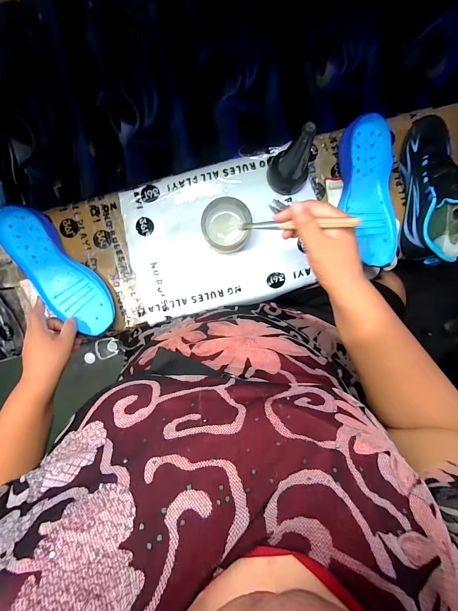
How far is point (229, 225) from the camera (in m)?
0.434
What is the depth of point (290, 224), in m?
0.330
